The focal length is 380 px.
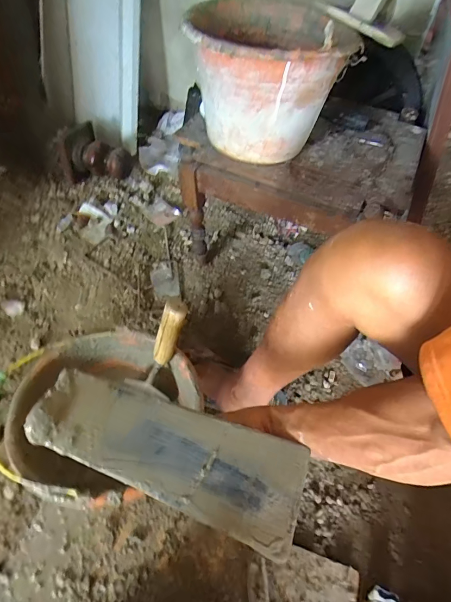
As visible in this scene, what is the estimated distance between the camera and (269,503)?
40.9 cm

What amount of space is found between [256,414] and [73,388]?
0.721 feet

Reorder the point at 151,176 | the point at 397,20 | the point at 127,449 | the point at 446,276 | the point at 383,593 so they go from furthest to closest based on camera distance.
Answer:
the point at 151,176
the point at 397,20
the point at 383,593
the point at 127,449
the point at 446,276

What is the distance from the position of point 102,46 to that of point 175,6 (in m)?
0.234

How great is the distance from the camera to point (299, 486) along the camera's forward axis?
41.8 centimetres

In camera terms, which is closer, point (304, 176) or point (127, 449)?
point (127, 449)

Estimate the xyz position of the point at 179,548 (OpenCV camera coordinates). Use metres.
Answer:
(-0.075, 0.404, 0.631)

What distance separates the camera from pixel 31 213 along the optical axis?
108.8cm

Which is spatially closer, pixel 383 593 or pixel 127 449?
pixel 127 449

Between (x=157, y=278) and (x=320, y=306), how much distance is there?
56.7 cm

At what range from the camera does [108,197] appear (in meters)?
1.108

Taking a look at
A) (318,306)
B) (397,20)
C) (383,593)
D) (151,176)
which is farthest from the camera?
(151,176)

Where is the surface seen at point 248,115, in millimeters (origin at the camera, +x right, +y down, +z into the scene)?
(37, -296, 602)

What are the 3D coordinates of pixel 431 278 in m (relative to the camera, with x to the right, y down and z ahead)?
(0.203, -0.022, 0.373)

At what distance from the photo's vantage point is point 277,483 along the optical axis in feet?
1.374

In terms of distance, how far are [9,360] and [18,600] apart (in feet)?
1.410

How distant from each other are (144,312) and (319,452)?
22.38 inches

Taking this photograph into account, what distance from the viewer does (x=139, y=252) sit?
1004 mm

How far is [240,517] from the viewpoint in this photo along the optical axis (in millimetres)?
401

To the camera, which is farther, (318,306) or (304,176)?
(304,176)

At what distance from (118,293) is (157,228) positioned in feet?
0.771

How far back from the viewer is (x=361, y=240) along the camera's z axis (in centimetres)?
39.2

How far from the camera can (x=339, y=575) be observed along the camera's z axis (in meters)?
0.608
